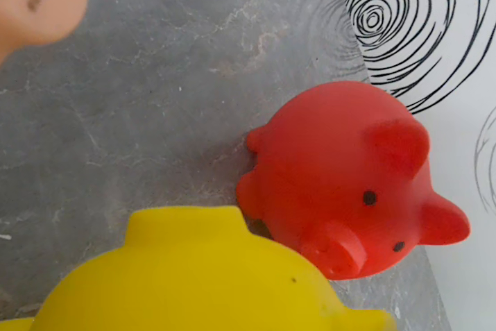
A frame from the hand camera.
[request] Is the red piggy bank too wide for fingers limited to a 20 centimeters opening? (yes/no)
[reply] No.
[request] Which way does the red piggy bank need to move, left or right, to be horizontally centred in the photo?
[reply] Left.
